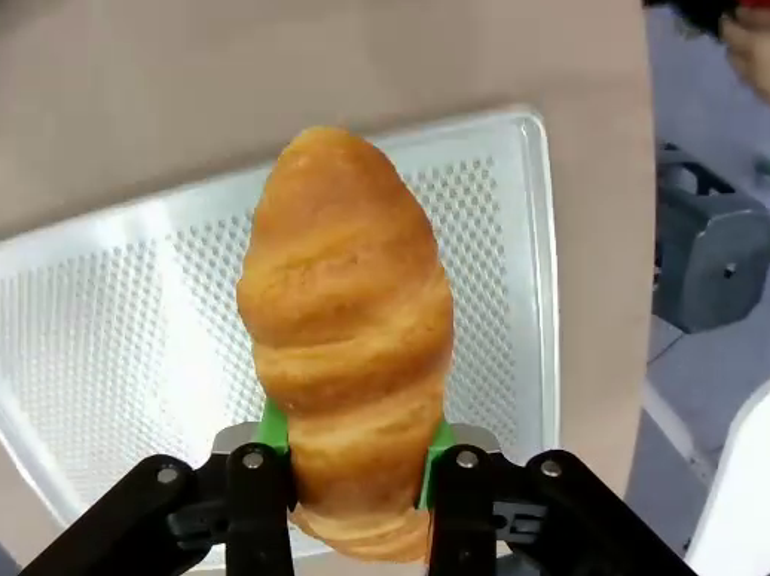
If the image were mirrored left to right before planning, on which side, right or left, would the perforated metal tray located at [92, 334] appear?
right
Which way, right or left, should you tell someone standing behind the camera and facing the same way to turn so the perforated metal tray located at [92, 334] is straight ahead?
left
